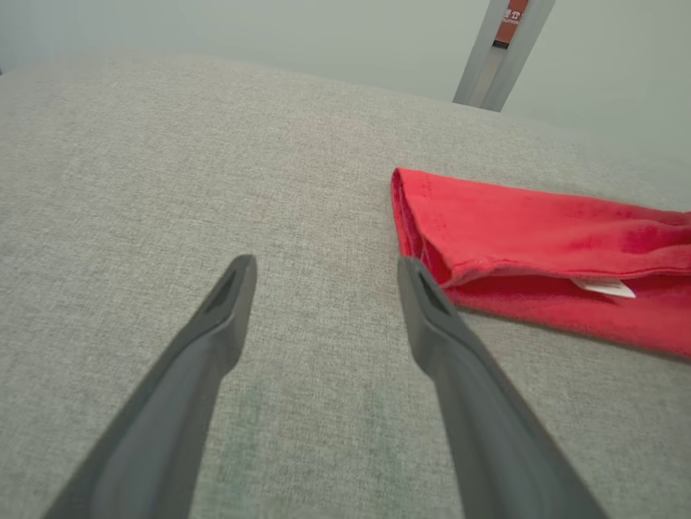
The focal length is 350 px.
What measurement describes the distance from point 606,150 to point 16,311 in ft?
1.581

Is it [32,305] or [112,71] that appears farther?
[112,71]

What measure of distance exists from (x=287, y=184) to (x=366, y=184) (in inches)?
2.10

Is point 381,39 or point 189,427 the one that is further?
point 381,39

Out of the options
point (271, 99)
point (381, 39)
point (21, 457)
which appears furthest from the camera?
point (381, 39)

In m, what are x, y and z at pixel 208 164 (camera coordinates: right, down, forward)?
(-0.090, -0.063, 0.222)

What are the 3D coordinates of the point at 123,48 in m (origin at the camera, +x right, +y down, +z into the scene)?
(-0.251, -0.239, 0.361)

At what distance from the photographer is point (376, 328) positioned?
6.58 inches

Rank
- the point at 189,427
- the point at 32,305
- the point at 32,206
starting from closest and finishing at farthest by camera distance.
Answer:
the point at 189,427, the point at 32,305, the point at 32,206

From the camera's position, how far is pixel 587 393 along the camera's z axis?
16.6 centimetres

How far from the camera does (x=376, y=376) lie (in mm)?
153

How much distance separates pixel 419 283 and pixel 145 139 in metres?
0.228

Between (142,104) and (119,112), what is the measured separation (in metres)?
0.021

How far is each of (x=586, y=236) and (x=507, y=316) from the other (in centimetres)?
7.5

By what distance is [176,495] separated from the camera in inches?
2.30

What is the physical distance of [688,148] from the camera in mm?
718

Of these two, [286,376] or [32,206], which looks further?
[32,206]

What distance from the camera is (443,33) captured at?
60.5 cm

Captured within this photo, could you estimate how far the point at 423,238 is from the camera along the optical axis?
0.190m

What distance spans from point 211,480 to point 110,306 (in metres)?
0.086

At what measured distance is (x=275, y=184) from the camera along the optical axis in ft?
0.723

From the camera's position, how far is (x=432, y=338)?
8.2cm

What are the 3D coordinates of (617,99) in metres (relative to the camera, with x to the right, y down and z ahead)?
(0.507, -0.298, 0.663)
